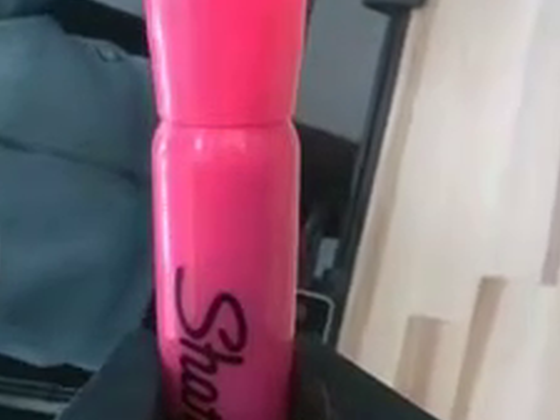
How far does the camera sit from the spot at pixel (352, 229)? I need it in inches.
20.1 inches

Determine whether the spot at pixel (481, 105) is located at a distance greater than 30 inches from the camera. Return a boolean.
false

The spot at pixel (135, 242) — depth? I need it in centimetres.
80.8 centimetres

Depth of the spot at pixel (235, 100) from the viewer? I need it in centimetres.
8.7 centimetres

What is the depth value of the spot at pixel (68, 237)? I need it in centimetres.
76.9 centimetres

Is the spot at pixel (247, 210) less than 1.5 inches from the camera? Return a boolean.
false

